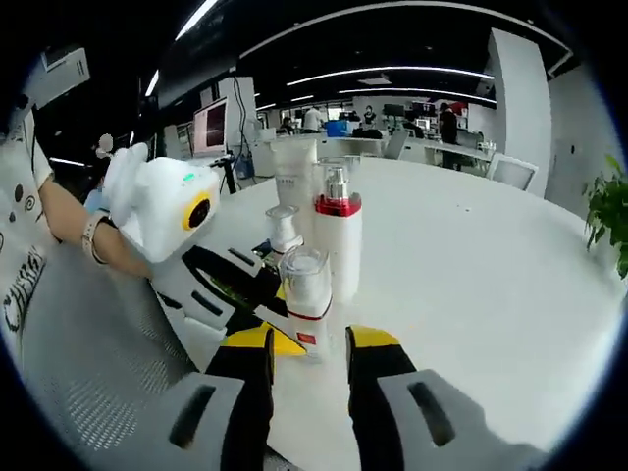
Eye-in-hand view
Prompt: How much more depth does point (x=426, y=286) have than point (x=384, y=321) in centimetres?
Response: by 3.5 centimetres

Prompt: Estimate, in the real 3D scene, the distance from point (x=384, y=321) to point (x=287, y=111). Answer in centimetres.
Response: About 595.4 centimetres.

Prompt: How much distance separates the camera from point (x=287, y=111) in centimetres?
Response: Roughly 494.8 centimetres.

